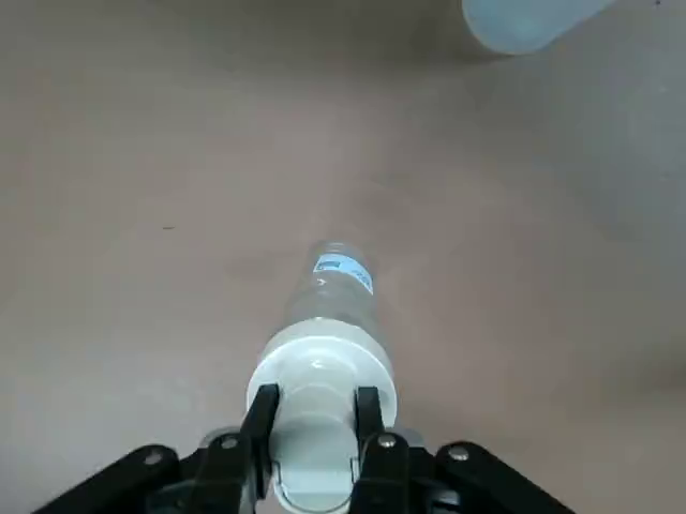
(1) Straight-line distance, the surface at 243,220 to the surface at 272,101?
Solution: 10.4 centimetres
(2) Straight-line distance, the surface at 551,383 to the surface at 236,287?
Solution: 31.6 centimetres
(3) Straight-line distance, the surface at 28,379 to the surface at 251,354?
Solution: 22.1 centimetres
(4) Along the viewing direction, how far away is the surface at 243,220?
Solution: 36.8 centimetres
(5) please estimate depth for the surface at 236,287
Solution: 38.1 centimetres
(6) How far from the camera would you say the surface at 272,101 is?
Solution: 34.7 centimetres
